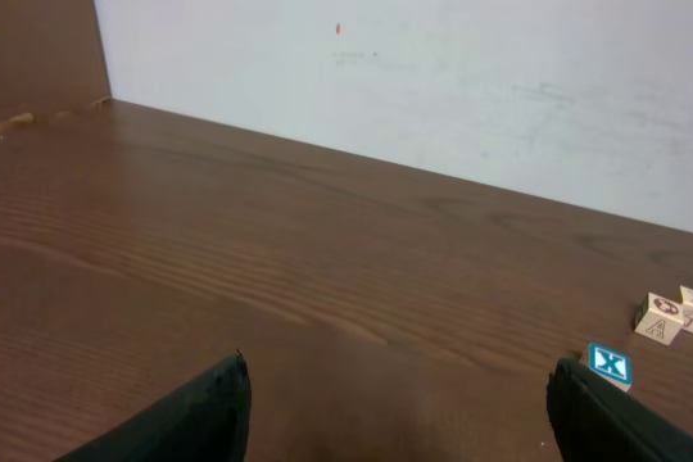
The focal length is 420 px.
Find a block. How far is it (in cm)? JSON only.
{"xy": [658, 318], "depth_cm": 36.8}
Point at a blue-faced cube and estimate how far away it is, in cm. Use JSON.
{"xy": [610, 363], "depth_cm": 30.2}
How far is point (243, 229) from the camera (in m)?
0.425
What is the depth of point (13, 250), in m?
0.346
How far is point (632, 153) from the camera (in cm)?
54.9
